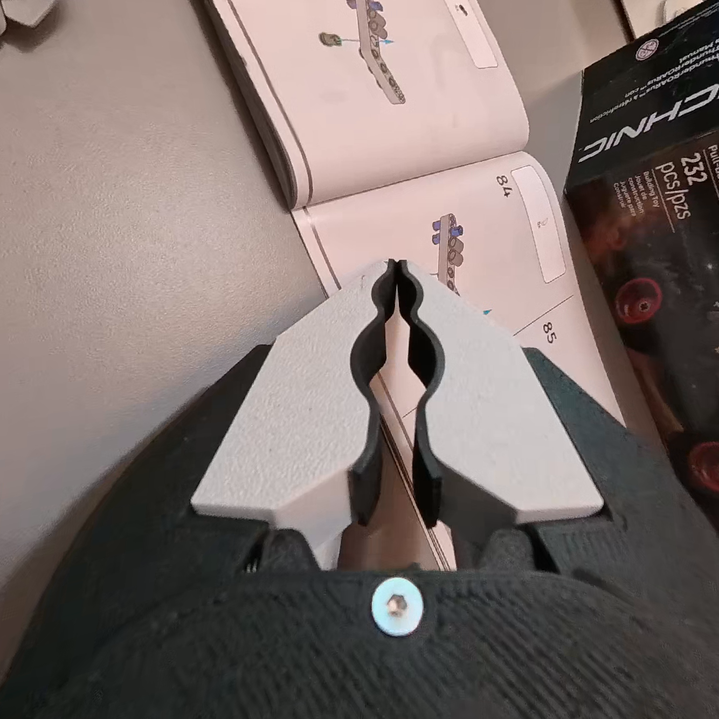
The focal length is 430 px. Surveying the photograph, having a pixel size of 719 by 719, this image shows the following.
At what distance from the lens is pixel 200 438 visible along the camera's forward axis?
7.9cm

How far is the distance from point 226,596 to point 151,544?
0.016m

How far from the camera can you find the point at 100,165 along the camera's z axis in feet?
0.362

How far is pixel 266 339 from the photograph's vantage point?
130 mm

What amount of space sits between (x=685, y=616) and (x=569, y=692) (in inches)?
0.78

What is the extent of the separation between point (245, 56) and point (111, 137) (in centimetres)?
4.4

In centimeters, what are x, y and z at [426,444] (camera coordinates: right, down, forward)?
(1.2, 1.4, 7.5)

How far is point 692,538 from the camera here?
0.060m

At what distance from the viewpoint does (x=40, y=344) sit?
10.5 cm

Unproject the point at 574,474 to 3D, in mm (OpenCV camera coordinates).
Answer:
(34, 17, 69)

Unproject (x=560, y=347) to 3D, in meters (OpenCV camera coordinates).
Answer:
(0.094, -0.007, 0.194)

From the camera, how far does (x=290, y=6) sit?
0.425 ft

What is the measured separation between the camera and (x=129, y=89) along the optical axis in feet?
0.371

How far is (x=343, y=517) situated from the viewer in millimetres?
77

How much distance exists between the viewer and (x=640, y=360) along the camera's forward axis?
0.222 m
